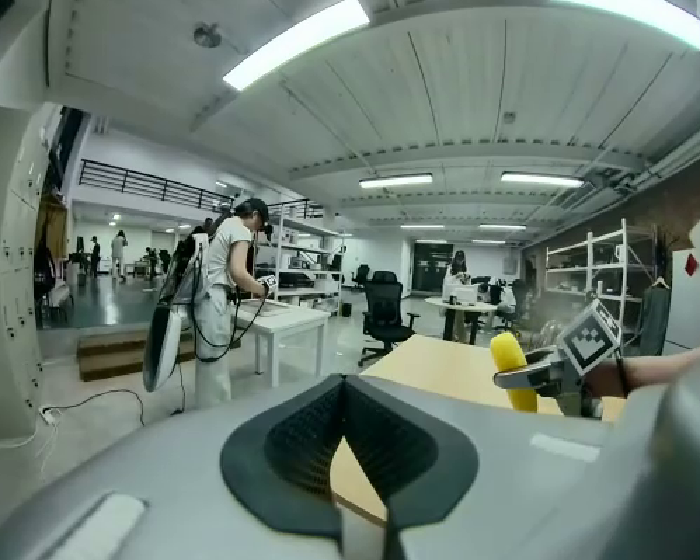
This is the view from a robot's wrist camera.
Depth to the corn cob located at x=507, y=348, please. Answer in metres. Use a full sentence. The corn cob located at x=507, y=348 lies at roughly 0.29m from the camera.
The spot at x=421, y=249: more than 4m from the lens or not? yes
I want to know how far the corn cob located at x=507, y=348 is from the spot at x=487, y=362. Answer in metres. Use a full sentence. A straight line from the corn cob located at x=507, y=348 to the spot at x=487, y=362 would be 0.64m long.
